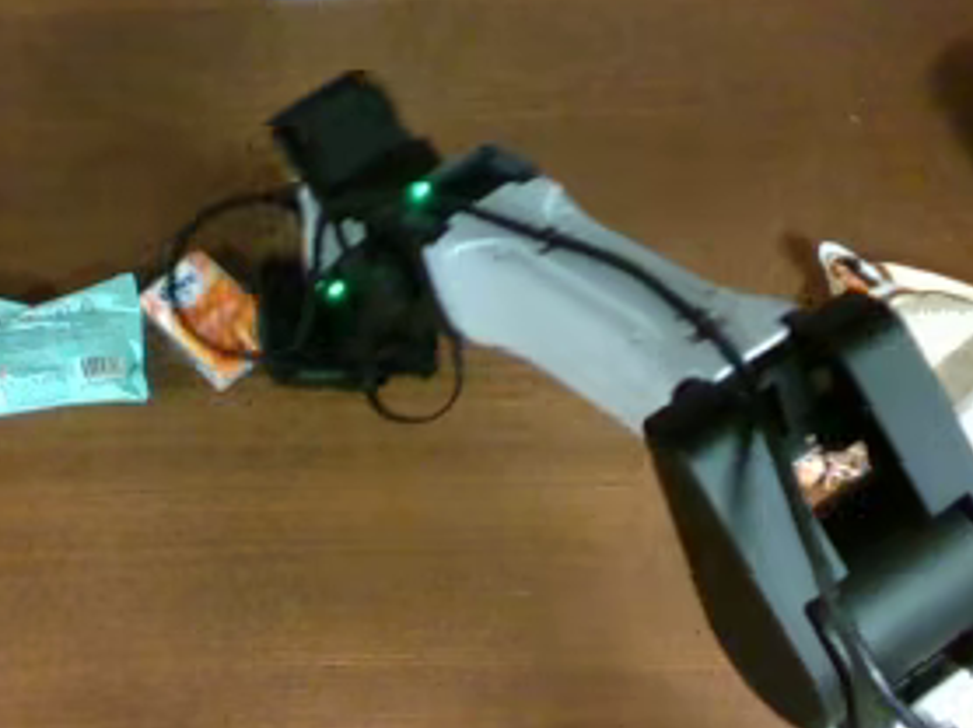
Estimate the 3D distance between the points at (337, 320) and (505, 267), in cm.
20.0
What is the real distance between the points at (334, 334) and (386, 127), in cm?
12.5
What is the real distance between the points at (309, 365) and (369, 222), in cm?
15.1
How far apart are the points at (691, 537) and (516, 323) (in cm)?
13.8
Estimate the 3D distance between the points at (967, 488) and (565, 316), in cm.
15.2
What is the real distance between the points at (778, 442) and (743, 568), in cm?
6.3
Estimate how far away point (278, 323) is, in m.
0.846
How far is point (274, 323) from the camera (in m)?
0.846
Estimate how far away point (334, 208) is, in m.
0.784
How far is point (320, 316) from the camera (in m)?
0.840
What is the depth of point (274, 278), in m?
0.855
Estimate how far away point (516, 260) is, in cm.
63.8
